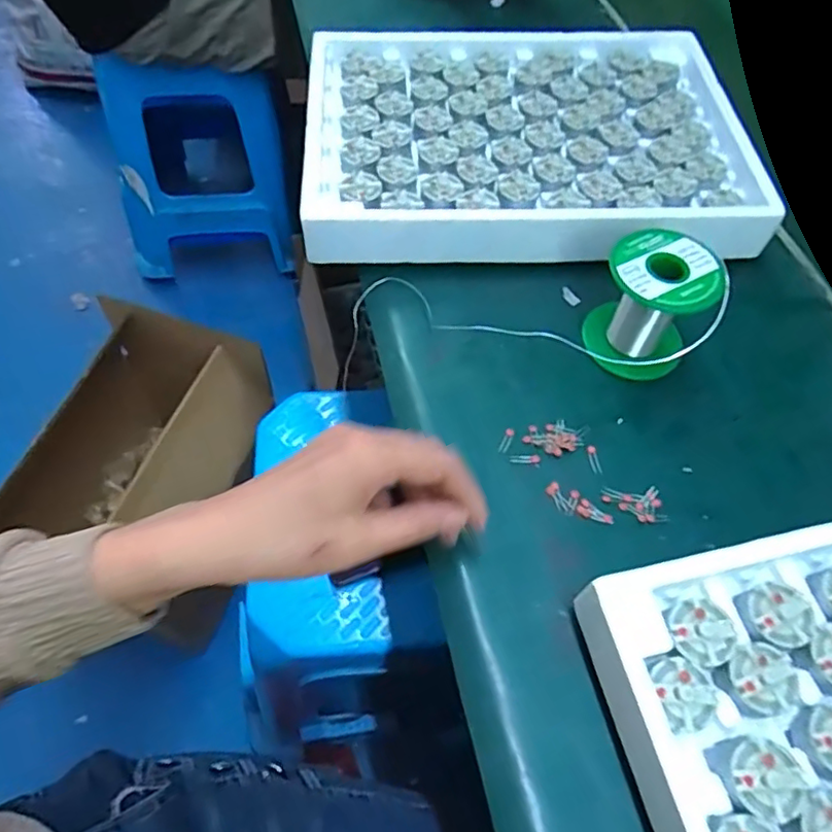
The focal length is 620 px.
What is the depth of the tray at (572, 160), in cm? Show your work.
Endpoints: (299, 197), (782, 197)
Actual size: about 39.3 cm
Size in pixels = 782 - 299 = 483 px
Depth = focal length * actual size / size in pixels = 620 * 39.3 / 483 = 50.4 cm
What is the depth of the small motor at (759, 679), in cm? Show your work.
Endpoints: (726, 678), (798, 678)
Actual size: about 3.4 cm
Size in pixels = 798 - 726 = 72 px
Depth = focal length * actual size / size in pixels = 620 * 3.4 / 72 = 29.3 cm
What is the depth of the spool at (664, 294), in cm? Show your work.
Endpoints: (683, 234), (626, 379)
Actual size: about 10.4 cm
Size in pixels = sqrt((683 - 626)^2 + (379 - 234)^2) = 156 px
Depth = focal length * actual size / size in pixels = 620 * 10.4 / 156 = 41.3 cm
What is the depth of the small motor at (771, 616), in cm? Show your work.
Endpoints: (739, 613), (814, 613)
Actual size: about 3.7 cm
Size in pixels = 814 - 739 = 75 px
Depth = focal length * actual size / size in pixels = 620 * 3.7 / 75 = 30.6 cm
